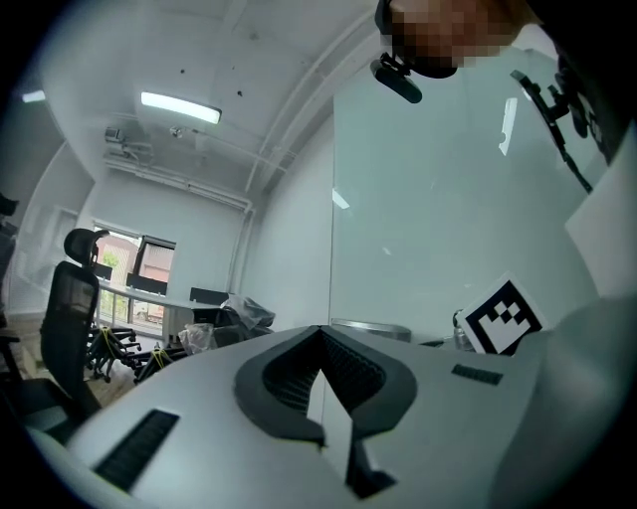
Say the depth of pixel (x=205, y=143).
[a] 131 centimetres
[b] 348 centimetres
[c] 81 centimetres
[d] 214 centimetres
d

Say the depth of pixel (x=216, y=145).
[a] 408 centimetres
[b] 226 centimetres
b

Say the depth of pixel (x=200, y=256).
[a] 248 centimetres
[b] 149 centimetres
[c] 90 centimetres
a

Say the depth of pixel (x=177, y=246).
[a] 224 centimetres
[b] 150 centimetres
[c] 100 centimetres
a

